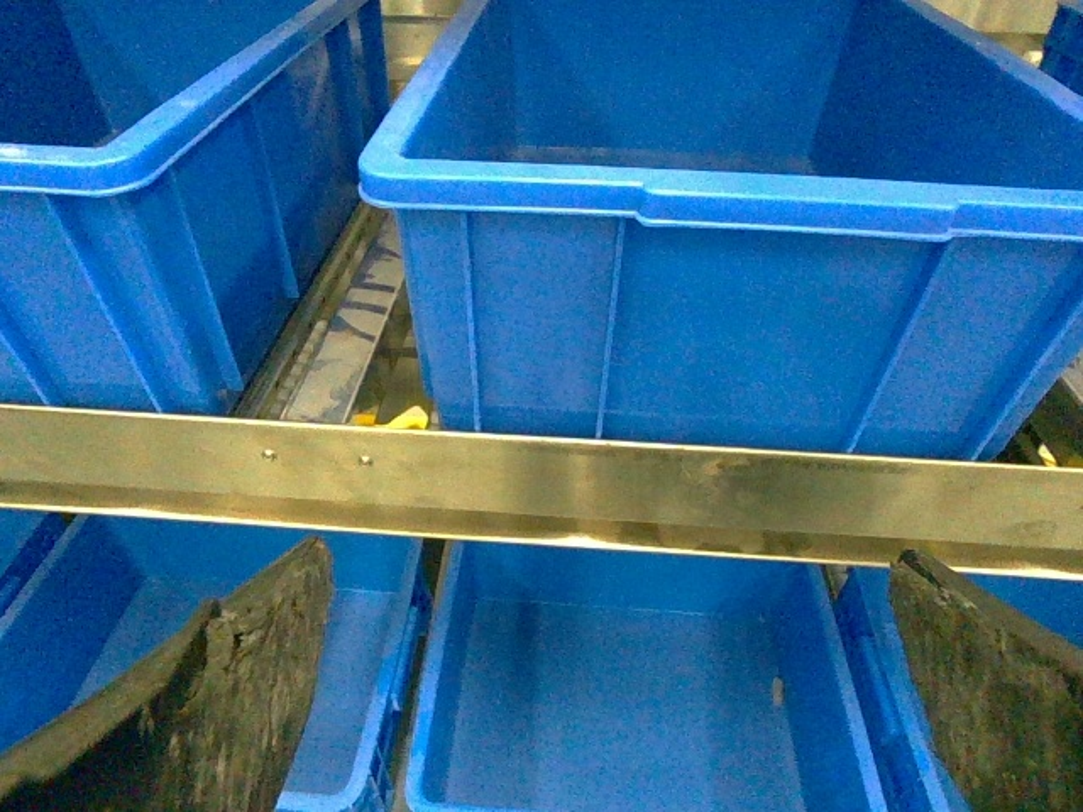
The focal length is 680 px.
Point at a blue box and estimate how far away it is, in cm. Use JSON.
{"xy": [596, 680], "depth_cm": 84.3}
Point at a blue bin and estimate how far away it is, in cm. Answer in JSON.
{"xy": [181, 136], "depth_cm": 31.9}
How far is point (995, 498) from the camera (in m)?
0.34
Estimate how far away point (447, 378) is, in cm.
36.1
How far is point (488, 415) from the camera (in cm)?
37.8
